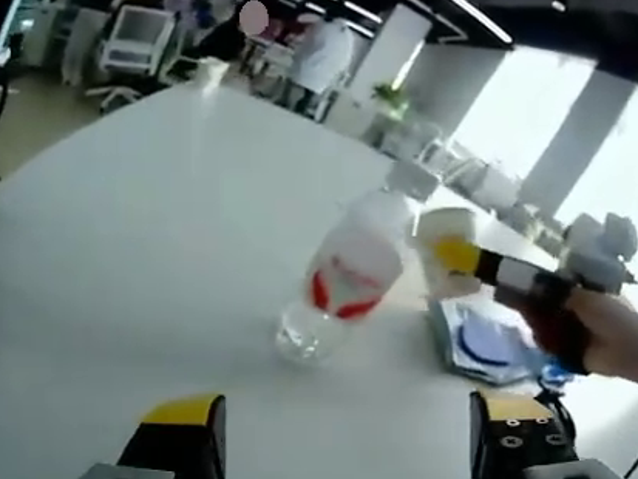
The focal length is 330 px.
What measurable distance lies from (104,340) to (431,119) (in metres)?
5.564

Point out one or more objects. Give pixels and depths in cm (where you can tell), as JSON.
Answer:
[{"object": "clear bottle", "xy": [346, 277]}, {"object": "blue-and-white packet", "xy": [485, 339], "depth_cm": 39.3}, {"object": "white table", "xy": [91, 295], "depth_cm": 20.6}, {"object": "cup", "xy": [444, 223], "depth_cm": 29.3}]

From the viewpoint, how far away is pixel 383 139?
10.500 feet

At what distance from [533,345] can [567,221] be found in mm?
2620

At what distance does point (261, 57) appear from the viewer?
2552 millimetres

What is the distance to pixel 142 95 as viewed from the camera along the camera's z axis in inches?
91.16

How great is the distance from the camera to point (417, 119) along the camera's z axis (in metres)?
3.143

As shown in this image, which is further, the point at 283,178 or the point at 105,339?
the point at 283,178

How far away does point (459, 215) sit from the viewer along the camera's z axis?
11.48 inches

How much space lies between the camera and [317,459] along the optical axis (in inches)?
7.33

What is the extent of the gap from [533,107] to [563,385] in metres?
3.742

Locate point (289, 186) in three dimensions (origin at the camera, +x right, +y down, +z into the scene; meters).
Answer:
(-0.048, -0.087, 0.528)

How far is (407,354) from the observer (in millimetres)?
319

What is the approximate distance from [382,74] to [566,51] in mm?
3113

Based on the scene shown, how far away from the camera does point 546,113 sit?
9.114ft

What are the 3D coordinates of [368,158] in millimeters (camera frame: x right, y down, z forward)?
(147, -245, 960)

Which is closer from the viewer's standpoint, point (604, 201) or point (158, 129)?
point (158, 129)

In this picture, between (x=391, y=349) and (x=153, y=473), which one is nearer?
(x=153, y=473)
